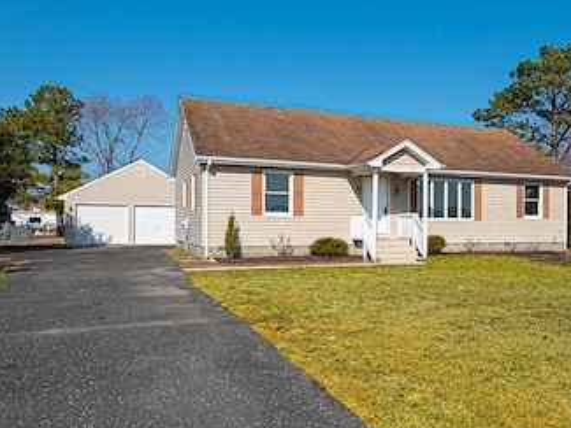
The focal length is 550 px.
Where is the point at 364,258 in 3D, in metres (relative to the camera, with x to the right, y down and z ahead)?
(2.41, 1.34, 16.37)

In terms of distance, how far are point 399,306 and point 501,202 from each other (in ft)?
40.9

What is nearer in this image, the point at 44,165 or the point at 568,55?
the point at 568,55

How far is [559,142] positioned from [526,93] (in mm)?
3713

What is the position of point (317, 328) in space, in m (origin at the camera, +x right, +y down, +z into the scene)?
(0.42, 1.44, 6.91)

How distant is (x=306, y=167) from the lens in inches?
671

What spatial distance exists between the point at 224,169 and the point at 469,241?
8776 mm

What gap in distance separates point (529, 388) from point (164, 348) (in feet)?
12.4

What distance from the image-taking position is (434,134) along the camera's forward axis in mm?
21240

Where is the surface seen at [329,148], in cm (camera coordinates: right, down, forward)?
(151, -216, 1824)

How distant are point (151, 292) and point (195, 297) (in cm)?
116

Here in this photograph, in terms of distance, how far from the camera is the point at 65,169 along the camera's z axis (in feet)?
142

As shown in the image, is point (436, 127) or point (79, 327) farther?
point (436, 127)

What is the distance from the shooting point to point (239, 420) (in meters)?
3.98

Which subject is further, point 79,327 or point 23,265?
point 23,265

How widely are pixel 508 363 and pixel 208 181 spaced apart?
40.4 ft

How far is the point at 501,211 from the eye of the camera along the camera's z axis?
19.2 meters

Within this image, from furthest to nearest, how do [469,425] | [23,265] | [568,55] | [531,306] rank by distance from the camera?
[568,55] > [23,265] > [531,306] > [469,425]

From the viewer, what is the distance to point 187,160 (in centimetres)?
2013

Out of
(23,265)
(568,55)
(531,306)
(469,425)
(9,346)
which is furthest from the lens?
(568,55)

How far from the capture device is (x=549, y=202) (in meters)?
19.8

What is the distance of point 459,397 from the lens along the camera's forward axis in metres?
4.14

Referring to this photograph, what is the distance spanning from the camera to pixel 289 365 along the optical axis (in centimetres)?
530
